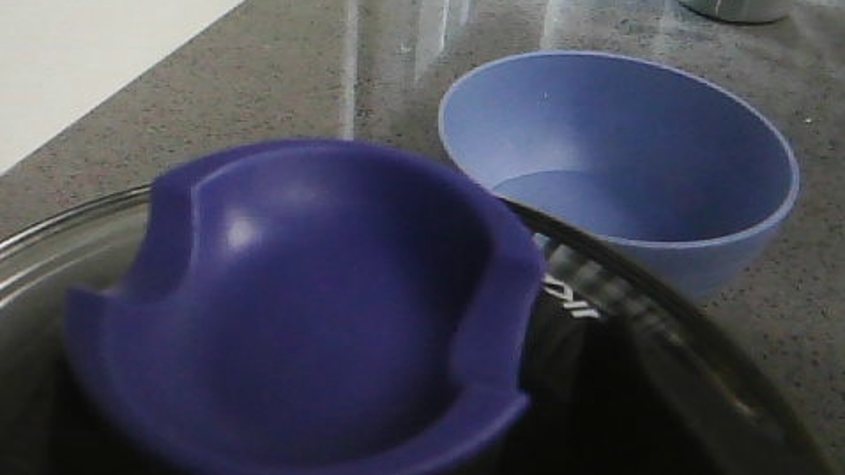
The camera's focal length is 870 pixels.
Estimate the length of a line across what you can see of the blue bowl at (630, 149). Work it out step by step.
Actual size ≈ 14.5 cm
Opposite edges: (476, 70), (777, 230)
Size in the image = √((777 - 476)² + (230 - 70)²) = 341 px
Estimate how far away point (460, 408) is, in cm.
9.5
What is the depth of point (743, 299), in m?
0.388
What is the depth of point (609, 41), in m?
0.590
